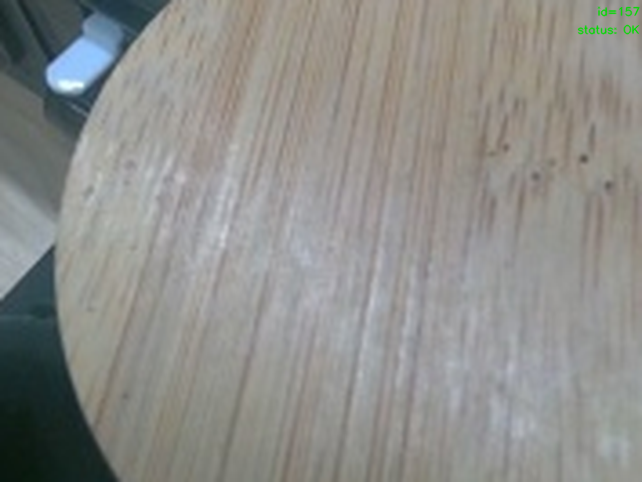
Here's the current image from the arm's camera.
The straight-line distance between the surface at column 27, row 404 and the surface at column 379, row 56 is 4.9 centimetres.
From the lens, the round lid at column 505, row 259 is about 6.2 centimetres away.
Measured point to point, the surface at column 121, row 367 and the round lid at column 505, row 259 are 3.1 centimetres apart.
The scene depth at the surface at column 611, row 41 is 6.7 centimetres.
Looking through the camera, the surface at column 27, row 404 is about 8.3 centimetres away.
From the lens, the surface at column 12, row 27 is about 24.1 centimetres away.
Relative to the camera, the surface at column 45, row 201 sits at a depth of 27.6 centimetres.
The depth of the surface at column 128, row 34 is 18.2 centimetres.
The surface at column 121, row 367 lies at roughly 6.3 centimetres from the camera.
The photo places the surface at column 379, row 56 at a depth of 7.0 centimetres.
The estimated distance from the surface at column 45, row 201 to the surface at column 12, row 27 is 6.2 centimetres.
